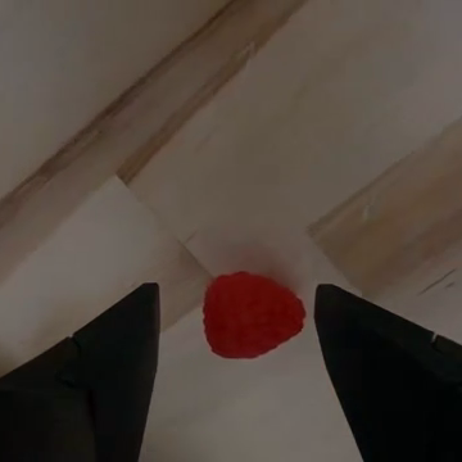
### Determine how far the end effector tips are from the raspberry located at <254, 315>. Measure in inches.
0.2 in.

